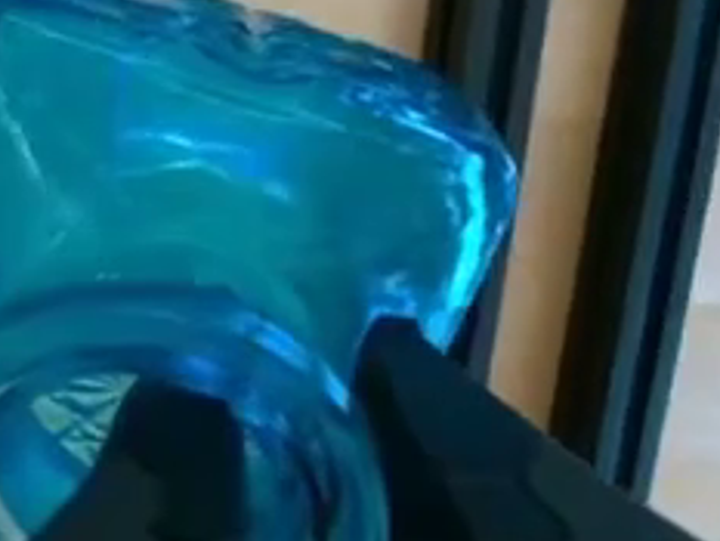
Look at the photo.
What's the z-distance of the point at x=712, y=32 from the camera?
It's 0.271 metres away.
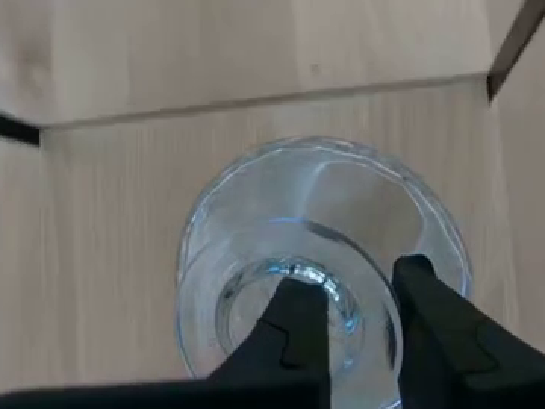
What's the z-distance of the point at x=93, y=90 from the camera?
It's 0.276 metres away.
